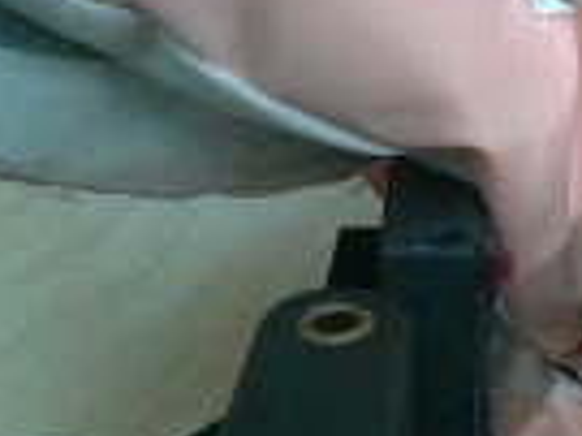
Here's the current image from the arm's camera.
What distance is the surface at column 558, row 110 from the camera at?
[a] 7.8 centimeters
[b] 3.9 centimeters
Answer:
[a]
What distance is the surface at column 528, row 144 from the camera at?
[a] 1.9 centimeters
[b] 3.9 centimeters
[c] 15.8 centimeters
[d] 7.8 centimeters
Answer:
[d]
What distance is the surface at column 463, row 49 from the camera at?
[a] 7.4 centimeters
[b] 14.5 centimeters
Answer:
[a]
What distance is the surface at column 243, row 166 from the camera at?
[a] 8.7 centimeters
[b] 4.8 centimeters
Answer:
[a]
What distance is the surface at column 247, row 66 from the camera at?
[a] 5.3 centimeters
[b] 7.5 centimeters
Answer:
[b]
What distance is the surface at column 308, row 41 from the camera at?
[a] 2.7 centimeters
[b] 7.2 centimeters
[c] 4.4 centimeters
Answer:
[b]
